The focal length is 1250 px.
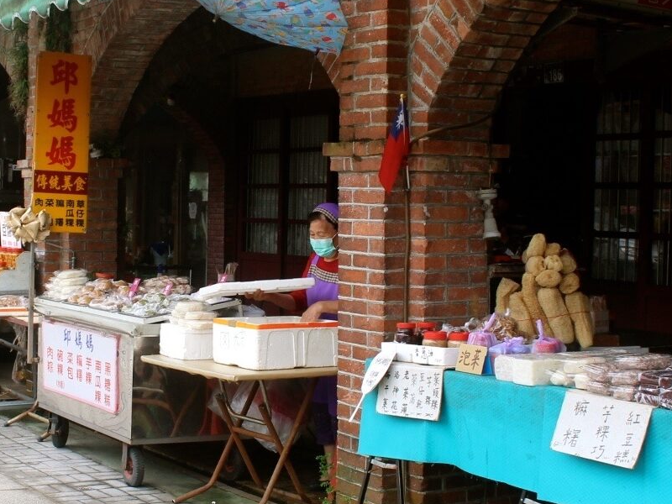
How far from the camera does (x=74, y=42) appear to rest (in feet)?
35.2

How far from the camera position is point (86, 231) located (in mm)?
10983

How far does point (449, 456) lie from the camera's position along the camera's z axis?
5.84 meters

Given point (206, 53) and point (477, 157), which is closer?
point (477, 157)

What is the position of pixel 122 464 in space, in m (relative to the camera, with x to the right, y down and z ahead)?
(-1.47, 1.47, 8.51)

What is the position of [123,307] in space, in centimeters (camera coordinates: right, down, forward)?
(-146, 38, 851)

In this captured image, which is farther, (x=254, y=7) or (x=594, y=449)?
(x=254, y=7)

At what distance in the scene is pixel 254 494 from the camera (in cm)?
784

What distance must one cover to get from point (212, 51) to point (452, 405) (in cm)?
813

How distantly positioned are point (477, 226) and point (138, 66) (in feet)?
15.4

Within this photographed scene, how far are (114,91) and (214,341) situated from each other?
3.95m

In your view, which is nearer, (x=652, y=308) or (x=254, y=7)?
(x=254, y=7)

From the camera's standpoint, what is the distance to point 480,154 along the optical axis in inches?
261

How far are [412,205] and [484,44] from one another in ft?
2.90

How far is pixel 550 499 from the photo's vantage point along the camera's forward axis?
17.3 ft

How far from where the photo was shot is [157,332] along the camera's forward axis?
789 centimetres

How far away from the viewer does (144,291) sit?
29.0 ft

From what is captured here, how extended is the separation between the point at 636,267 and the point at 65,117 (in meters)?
4.91

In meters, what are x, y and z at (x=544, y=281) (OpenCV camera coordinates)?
(1.02, 0.15, 6.16)

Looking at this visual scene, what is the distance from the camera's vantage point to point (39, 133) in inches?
408

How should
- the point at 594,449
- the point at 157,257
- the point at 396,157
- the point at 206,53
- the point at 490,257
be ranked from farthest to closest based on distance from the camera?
1. the point at 157,257
2. the point at 206,53
3. the point at 490,257
4. the point at 396,157
5. the point at 594,449

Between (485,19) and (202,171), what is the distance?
11346 millimetres

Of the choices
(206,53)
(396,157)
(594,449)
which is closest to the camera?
(594,449)
